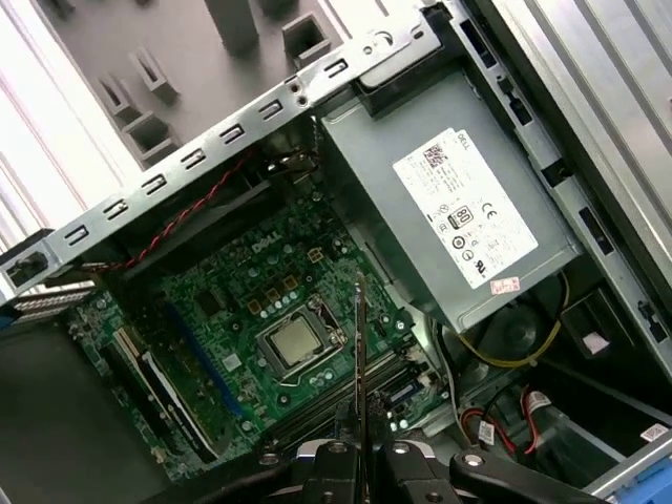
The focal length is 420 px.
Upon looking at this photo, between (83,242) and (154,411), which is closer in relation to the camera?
(83,242)

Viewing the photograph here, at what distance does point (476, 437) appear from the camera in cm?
33.9

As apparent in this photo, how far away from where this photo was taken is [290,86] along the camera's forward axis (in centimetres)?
20.1

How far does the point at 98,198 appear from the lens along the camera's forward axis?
1.192ft

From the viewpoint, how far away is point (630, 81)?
37.8cm

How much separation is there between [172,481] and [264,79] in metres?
0.357

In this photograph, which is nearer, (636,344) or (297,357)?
(636,344)

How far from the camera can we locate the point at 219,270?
0.356 metres

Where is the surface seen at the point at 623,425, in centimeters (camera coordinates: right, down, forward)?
(17.5, 10.2, 24.9)

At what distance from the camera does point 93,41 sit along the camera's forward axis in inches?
14.03

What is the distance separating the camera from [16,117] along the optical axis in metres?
0.360

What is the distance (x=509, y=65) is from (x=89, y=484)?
1.197 feet

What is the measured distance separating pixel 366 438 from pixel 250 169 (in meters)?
0.144

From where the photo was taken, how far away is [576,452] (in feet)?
0.944

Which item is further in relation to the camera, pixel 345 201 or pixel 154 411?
pixel 154 411

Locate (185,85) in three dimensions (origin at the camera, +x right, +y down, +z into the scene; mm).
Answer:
(-130, -150, 360)

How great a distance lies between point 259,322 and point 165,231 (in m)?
0.166

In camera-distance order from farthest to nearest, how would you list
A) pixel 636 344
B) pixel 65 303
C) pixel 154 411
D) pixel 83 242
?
pixel 154 411 > pixel 65 303 > pixel 636 344 > pixel 83 242

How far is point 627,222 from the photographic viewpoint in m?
0.204

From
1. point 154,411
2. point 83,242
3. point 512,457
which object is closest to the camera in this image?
point 83,242

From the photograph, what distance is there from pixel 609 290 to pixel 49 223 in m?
0.424

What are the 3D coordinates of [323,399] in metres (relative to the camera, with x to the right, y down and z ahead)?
(-0.009, 0.121, 0.354)

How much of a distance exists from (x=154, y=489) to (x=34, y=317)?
0.166 meters
